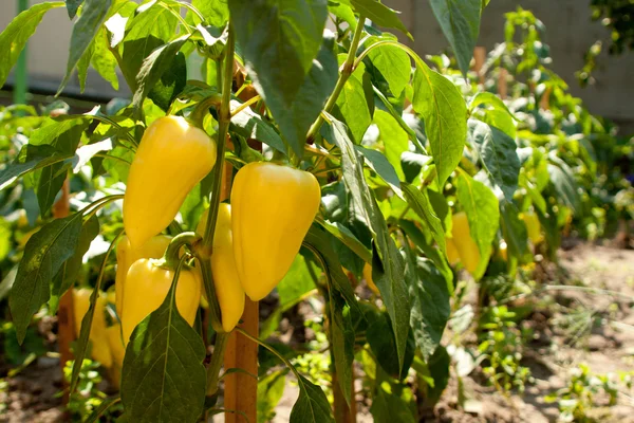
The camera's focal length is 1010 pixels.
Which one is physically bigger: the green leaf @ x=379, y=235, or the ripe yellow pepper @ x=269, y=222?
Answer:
The green leaf
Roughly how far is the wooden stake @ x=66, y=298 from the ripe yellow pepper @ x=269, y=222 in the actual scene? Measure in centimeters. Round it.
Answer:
About 78 cm
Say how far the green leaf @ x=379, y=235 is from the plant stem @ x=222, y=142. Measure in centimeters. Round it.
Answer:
About 14 cm
